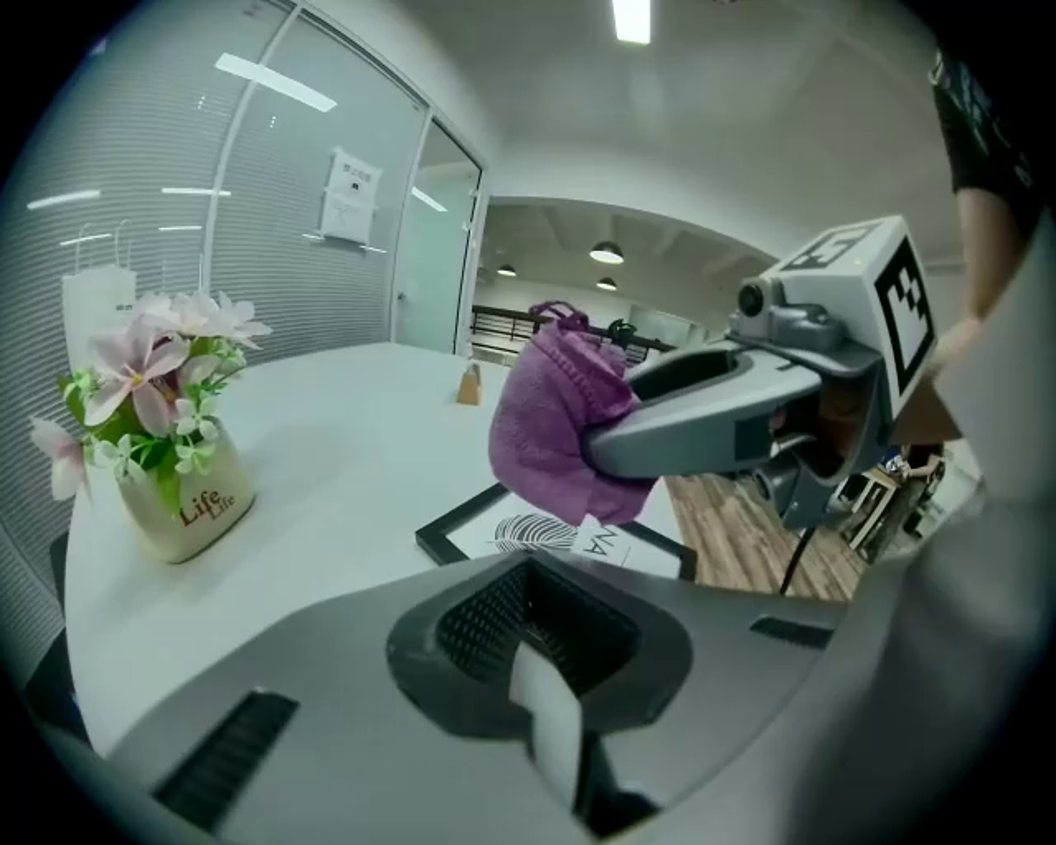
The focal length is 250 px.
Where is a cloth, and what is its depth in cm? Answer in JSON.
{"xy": [566, 385], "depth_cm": 9.7}
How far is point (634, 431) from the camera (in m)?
0.091
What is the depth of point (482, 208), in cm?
205.2
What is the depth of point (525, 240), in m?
3.904
